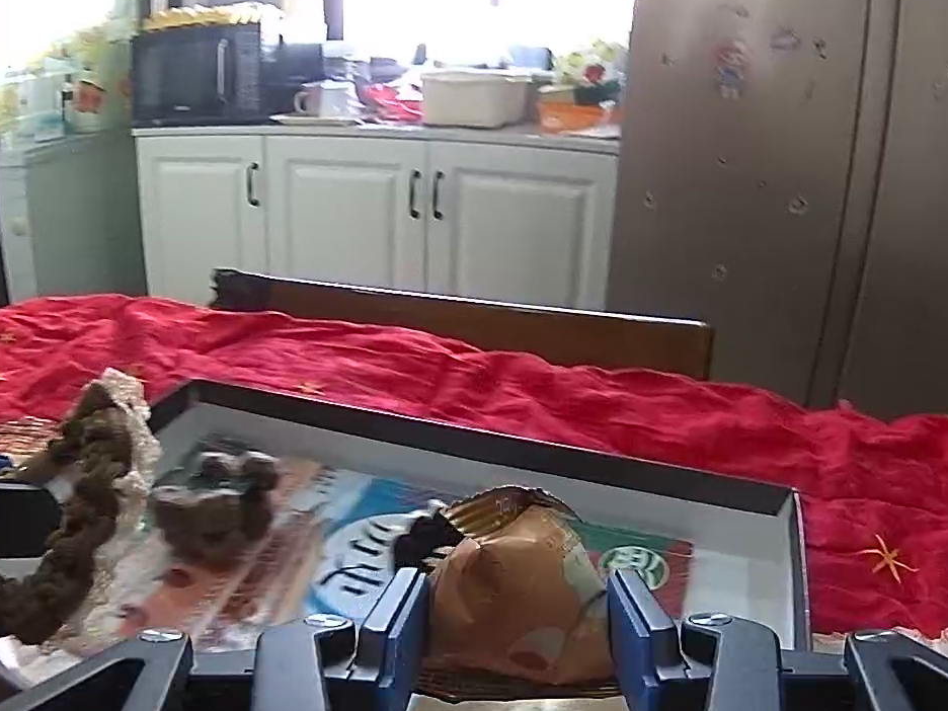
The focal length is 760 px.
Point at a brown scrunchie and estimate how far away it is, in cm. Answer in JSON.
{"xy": [94, 440], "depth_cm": 16.2}
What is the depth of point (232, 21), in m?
1.66
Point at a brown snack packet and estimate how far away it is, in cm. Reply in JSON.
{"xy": [516, 605], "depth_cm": 13.1}
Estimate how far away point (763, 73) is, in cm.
109.3
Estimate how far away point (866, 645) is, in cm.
8.5
